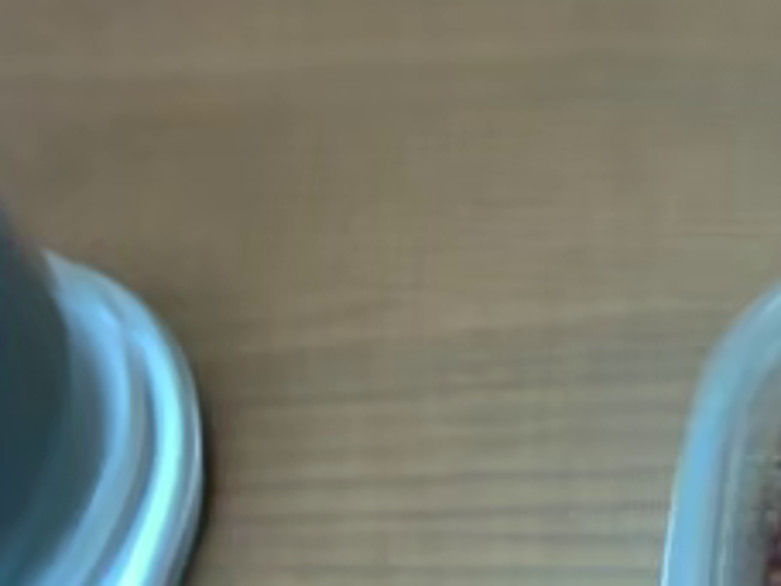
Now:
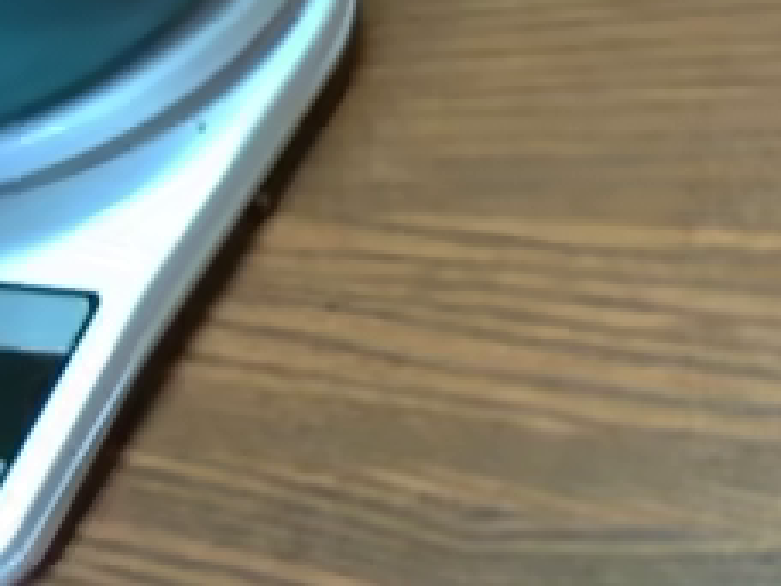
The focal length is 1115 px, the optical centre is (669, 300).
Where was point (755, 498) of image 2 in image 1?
out of view
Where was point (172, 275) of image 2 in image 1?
out of view
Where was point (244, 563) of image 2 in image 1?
out of view
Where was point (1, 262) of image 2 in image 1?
out of view
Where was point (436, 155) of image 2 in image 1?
out of view
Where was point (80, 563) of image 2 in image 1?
out of view
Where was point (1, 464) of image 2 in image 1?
out of view
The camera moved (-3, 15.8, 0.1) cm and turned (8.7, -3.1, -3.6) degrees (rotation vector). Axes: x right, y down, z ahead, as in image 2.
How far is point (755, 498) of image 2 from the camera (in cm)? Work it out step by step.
Same point in image 1: out of view, so can't triangulate
Depth by eye ≈ 20.0 cm
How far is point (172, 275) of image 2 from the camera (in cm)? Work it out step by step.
Same point in image 1: out of view, so can't triangulate
Depth by eye ≈ 23.8 cm
